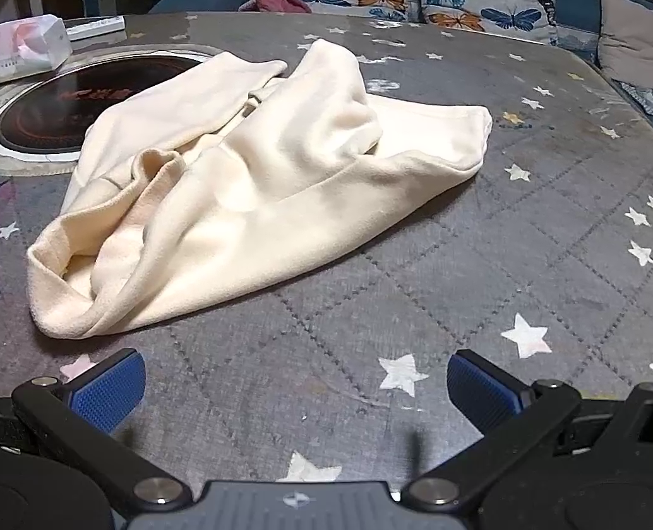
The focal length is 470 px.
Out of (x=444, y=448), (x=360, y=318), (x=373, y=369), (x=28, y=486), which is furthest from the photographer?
(x=360, y=318)

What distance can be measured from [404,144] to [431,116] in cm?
5.5

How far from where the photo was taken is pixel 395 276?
0.788 ft

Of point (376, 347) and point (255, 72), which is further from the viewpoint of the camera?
point (255, 72)

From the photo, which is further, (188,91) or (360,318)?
(188,91)

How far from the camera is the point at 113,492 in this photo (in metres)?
0.058

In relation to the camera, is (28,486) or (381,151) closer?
(28,486)

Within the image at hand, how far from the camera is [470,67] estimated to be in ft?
1.643

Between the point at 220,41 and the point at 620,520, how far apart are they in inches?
23.66

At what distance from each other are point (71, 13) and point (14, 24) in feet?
7.372

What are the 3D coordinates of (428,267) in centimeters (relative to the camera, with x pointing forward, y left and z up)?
(24.7, -5.5, -0.1)

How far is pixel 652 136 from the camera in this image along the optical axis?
409mm

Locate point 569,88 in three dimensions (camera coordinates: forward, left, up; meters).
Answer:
(0.485, -0.299, 0.209)

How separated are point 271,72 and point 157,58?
6.86 inches

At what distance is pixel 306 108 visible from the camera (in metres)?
0.277

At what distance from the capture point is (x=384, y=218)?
24.5 centimetres

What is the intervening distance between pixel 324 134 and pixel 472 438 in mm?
175

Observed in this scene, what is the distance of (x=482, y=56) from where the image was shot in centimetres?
53.7

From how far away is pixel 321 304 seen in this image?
0.736 feet

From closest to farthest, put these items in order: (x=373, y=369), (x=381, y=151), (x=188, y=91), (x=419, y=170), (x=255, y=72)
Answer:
(x=373, y=369) < (x=419, y=170) < (x=381, y=151) < (x=188, y=91) < (x=255, y=72)

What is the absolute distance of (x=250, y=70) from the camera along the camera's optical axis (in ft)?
1.387

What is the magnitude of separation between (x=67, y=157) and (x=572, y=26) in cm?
213.0

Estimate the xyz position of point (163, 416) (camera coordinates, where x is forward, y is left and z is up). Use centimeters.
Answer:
(17.5, 6.5, -6.2)
